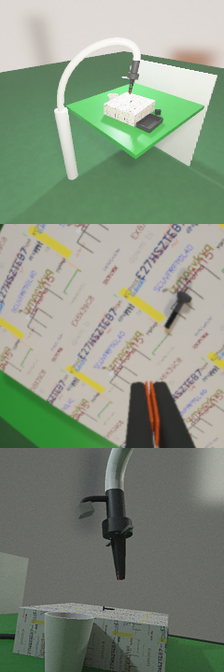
Input: Between the box seen at 157,239 and the bolt seen at 177,308, what's the distance, in inches?
Output: 1.7
Input: Need to know how much deeper pixel 219,446 is than the bolt seen at 177,308. Report lengths in inches.
Output: 1.8
Input: What's the distance from my viewpoint to pixel 1,265, in inches?
Output: 8.4
Input: How far is pixel 1,265 to pixel 50,265, in inches?
Output: 1.5
Input: Of pixel 7,305 and the box seen at 157,239, which sits deeper in the scene?
Output: pixel 7,305
